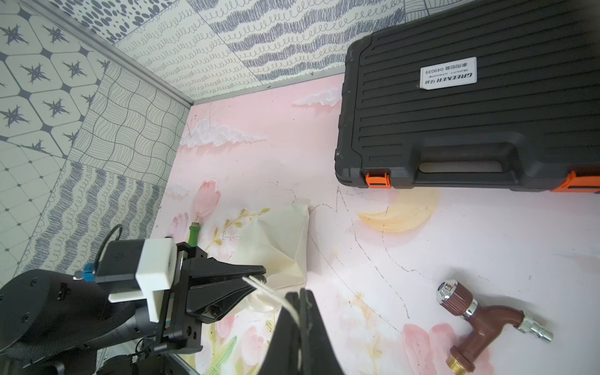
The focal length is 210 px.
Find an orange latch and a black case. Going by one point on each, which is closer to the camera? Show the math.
Orange latch: at (378, 182), depth ≈ 34.7 cm
Black case: at (522, 119), depth ≈ 25.9 cm
Compare the depths: 25.9 < 34.7
Answer: black case
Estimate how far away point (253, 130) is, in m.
0.62
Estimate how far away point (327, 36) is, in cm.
46.6
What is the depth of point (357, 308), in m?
0.36
